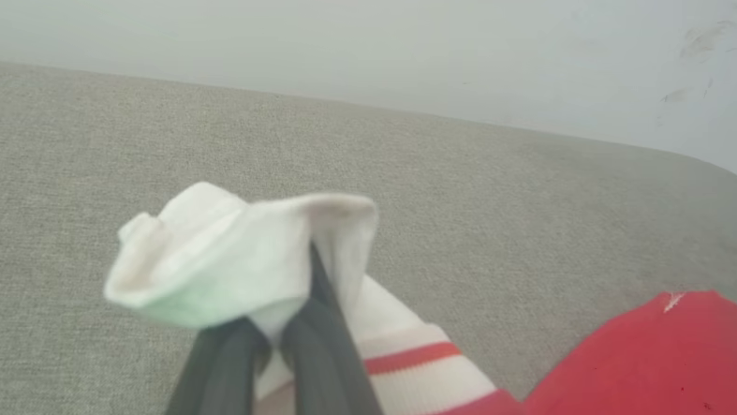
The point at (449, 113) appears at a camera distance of 711 mm.
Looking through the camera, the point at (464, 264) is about 287 mm away.
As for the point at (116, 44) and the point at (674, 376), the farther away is the point at (116, 44).
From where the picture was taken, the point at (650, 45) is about 732 mm away.
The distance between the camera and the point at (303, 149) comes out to 340 mm.
